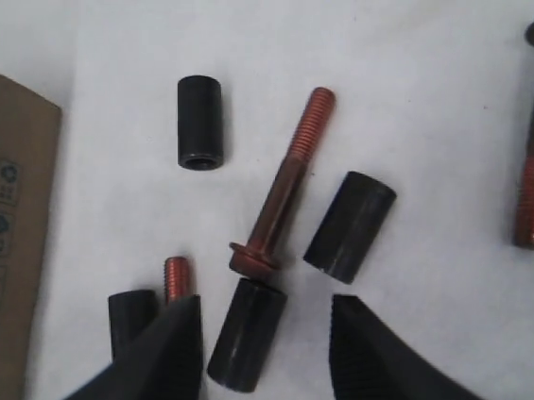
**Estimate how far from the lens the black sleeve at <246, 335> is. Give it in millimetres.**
151

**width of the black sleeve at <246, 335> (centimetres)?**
1.7

